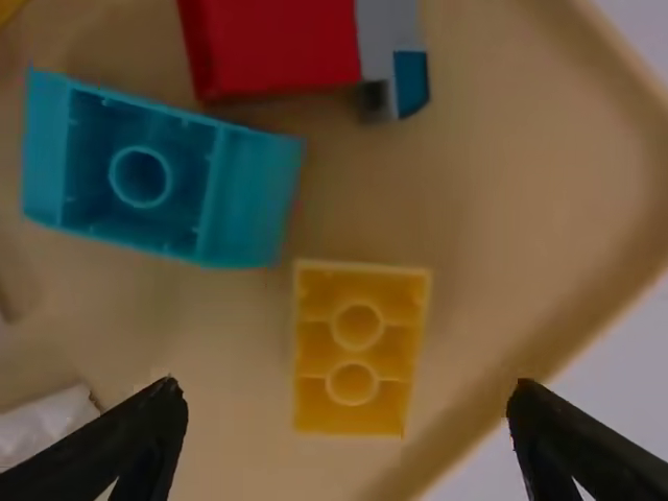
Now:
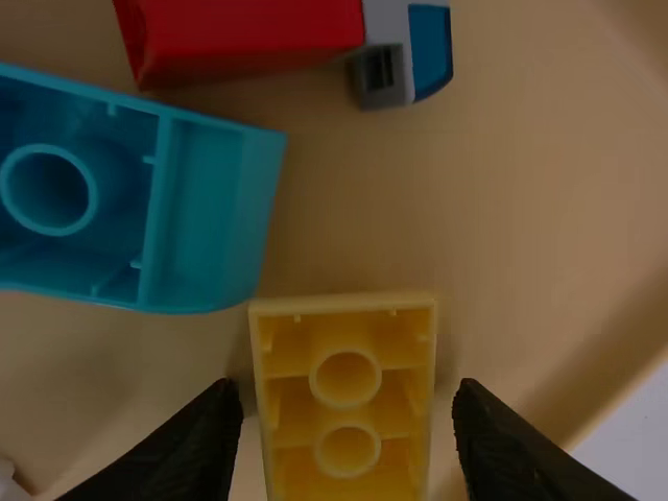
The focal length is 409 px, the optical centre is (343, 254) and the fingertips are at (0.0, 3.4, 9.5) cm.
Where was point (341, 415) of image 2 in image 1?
[351, 355]
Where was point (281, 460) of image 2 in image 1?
[299, 387]
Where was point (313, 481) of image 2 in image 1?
[323, 407]
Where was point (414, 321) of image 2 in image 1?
[412, 288]
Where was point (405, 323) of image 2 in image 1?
[405, 288]
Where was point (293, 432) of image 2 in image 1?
[311, 365]
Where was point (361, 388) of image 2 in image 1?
[367, 336]
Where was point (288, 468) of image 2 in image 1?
[304, 394]
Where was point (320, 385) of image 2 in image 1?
[338, 329]
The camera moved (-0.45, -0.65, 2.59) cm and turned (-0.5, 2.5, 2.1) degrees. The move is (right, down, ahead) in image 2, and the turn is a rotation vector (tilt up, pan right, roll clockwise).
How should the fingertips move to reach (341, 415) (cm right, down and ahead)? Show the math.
Same point in image 1: (351, 355)
Lens distortion: small
Without the rotation = (351, 355) rotated by (0.5, -2.5, -2.1) degrees = (337, 351)
Shift in y = 351 − 415 = -64 px
Pixels from centre = 351 − 254 = 97 px
Depth = (focal length × move down − pixels from centre × move ahead) ÷ shift = (409 × (-0.65) − 97 × 2.59) ÷ (-64) = (-265.85 − 251.23) ÷ (-64) = -517.08 ÷ (-64) = 8.1 cm
Right of the camera = (x − centre x) × depth ÷ focal length = (341 − 343) × 8.1 ÷ 409 = 0.0 cm
Down from the camera = (y − centre y) × depth ÷ focal length = (415 − 254) × 8.1 ÷ 409 = 3.2 cm
Offset = (right, down, depth) − fingertips = (0.0, 3.2, 8.1) − (0.0, 3.4, 9.5) = (0.0, -0.2, -1.4) cm
Between the fingers? yes
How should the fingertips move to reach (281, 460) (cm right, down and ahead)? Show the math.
Same point in image 1: (299, 387)
Lens distortion: small
Without the rotation = (299, 387) rotated by (0.5, -2.5, -2.1) degrees = (286, 386)
Shift in y = 386 − 460 = -74 px
Pixels from centre = 386 − 254 = 132 px
Depth = (focal length × move down − pixels from centre × move ahead) ÷ shift = (409 × (-0.65) − 132 × 2.59) ÷ (-74) = (-265.85 − 341.88) ÷ (-74) = -607.73 ÷ (-74) = 8.2 cm
Right of the camera = (x − centre x) × depth ÷ focal length = (281 − 343) × 8.2 ÷ 409 = -1.2 cm
Down from the camera = (y − centre y) × depth ÷ focal length = (460 − 254) × 8.2 ÷ 409 = 4.1 cm
Offset = (right, down, depth) − fingertips = (-1.2, 4.1, 8.2) − (0.0, 3.4, 9.5) = (-1.2, 0.7, -1.3) cm
Between the fingers? yes
